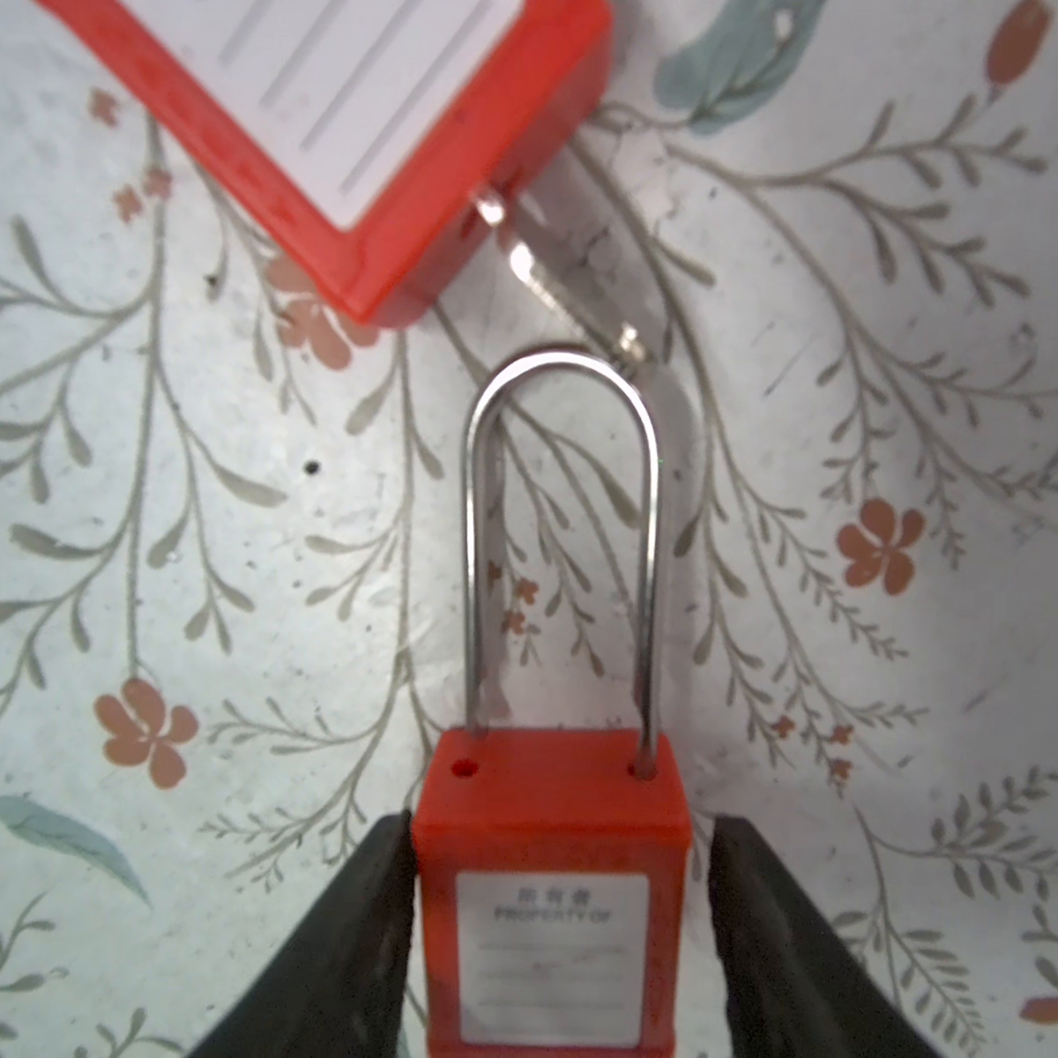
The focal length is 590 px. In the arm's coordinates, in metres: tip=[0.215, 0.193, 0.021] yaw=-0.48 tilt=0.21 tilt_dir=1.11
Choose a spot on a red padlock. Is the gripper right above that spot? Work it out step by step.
Red padlock: pixel (549, 953)
Where the gripper would land: (557, 851)
Error right in the picture ≈ -0.001 m
Error up in the picture ≈ 0.003 m
Picture right, in the arm's axes = (cos(yaw), sin(yaw)) = (cos(-0.48), sin(-0.48)) = (0.887, -0.462)
Picture up, in the arm's axes = (-sin(yaw), cos(yaw)) = (0.462, 0.887)
Move = error right × picture right + error up × picture up = -0.001 × (0.887, -0.462) + 0.003 × (0.462, 0.887) = (0.000, 0.003) m
Goal = tip + move = (0.215, 0.193) + (0.000, 0.003) = (0.215, 0.196) m
Distance to move = √(0.000² + 0.003²) = 0.003 m
Lined up (within 0.02 m)? 0.003 < 0.02, so yes
